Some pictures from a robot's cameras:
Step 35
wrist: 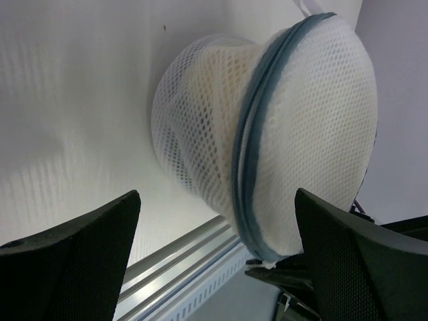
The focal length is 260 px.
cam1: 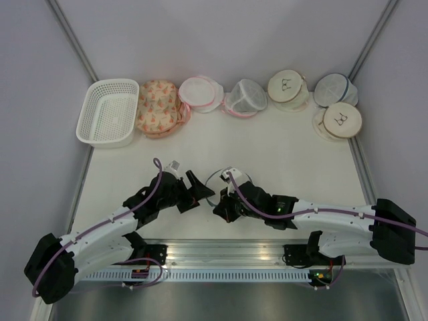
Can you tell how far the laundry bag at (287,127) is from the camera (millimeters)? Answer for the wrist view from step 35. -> 149 millimetres.
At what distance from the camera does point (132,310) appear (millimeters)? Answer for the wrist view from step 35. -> 257 millimetres.
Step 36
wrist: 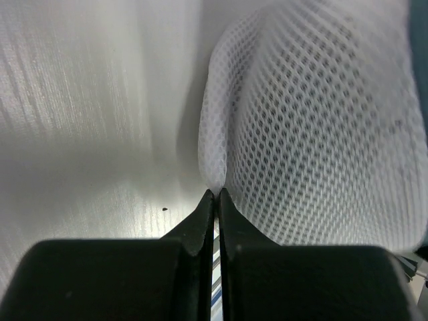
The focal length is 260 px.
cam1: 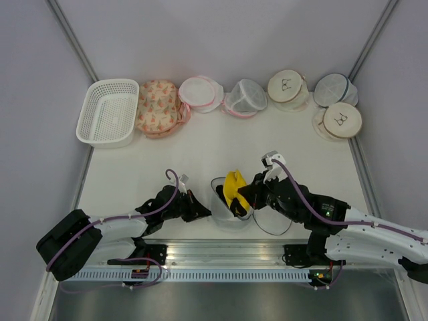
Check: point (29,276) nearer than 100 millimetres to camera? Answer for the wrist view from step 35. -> Yes.
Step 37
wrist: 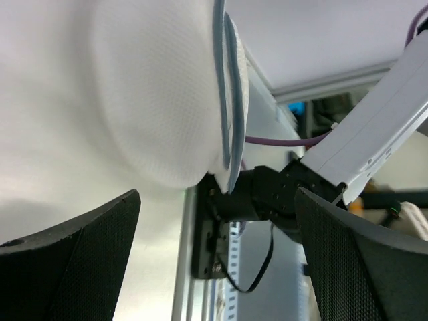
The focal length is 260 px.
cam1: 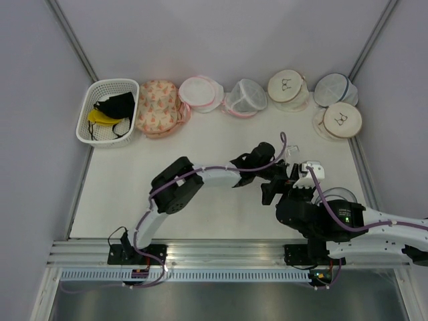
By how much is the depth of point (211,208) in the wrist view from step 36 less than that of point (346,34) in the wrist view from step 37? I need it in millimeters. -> 336 millimetres.
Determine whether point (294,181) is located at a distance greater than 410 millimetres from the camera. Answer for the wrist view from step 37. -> No.
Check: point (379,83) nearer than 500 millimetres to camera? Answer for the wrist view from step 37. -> Yes.
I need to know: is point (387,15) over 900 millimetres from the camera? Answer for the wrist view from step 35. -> No.
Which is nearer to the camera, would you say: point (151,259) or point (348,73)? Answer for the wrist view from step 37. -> Point (151,259).
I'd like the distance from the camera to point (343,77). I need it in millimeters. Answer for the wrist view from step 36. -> 109 millimetres.
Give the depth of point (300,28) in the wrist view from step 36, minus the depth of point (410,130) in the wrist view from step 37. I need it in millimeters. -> -136 millimetres.
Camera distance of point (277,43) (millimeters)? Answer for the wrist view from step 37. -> 486 millimetres.
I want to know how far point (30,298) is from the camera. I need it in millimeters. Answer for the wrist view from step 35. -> 64 millimetres.
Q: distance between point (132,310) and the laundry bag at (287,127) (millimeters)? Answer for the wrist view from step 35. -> 235 millimetres.
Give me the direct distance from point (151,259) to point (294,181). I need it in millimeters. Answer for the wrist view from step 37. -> 159 millimetres.
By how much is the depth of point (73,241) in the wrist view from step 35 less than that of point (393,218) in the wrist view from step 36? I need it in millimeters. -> 36 millimetres.
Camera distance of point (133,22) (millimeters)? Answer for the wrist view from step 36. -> 111 millimetres.
